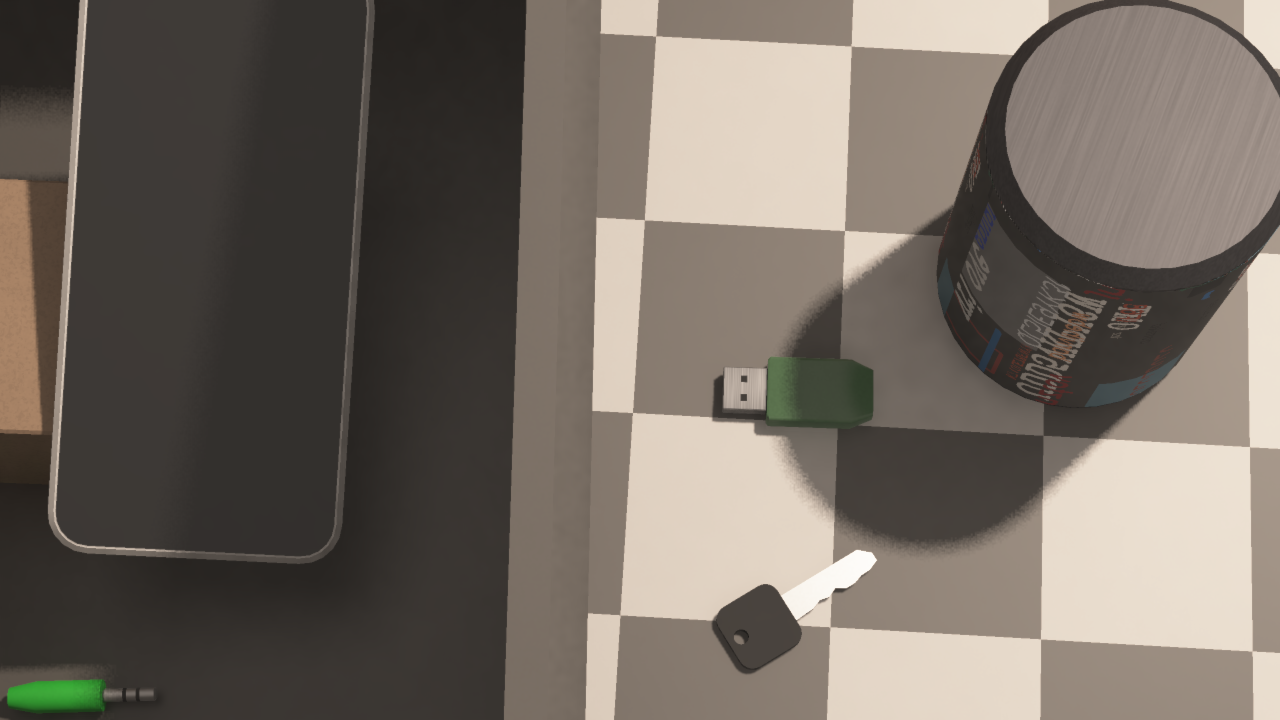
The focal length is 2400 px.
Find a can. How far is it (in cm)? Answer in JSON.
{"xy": [1110, 200], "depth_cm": 55.6}
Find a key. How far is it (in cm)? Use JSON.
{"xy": [783, 612], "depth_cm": 63.8}
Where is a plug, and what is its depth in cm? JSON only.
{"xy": [72, 696], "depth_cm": 62.4}
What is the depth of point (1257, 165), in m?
0.56
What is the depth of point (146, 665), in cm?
63.4
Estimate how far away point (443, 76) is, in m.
0.68
